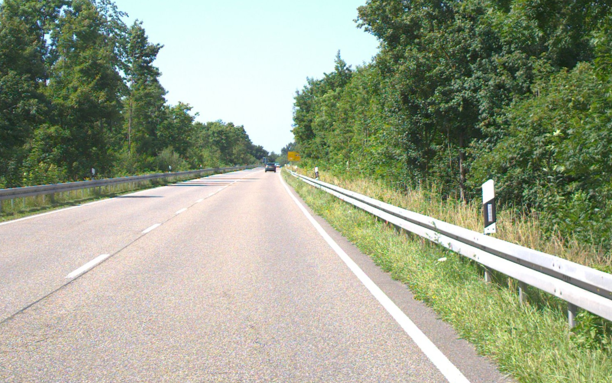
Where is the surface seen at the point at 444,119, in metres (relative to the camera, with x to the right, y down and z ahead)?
(4.49, -2.31, 45.79)

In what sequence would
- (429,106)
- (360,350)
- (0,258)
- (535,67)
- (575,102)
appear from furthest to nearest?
(429,106) > (535,67) > (575,102) > (0,258) > (360,350)

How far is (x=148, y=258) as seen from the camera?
22486mm

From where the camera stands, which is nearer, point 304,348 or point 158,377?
point 158,377

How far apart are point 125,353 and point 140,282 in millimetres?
6627

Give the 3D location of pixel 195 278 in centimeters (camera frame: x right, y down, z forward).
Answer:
(-144, 114, 1853)

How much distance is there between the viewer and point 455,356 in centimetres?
1129

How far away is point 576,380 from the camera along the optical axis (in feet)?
28.8

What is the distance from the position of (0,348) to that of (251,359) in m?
2.14

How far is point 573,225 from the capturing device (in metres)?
30.4

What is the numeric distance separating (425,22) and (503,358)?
34624mm

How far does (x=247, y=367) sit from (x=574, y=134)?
19.2 m

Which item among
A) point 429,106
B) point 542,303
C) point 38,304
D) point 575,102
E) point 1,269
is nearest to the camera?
point 542,303

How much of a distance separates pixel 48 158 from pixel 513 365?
196ft

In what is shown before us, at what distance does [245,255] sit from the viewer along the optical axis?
76.8ft

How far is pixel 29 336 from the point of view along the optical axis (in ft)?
40.8

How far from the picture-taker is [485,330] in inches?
465

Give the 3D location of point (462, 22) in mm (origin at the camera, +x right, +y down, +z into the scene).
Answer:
(4910, -5254, 44339)

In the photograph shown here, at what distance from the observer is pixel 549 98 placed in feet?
117

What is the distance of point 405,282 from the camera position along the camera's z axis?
18.2m

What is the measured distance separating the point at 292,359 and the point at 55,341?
2192 mm

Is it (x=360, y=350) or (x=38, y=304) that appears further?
(x=38, y=304)

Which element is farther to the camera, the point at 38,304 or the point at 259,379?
the point at 38,304
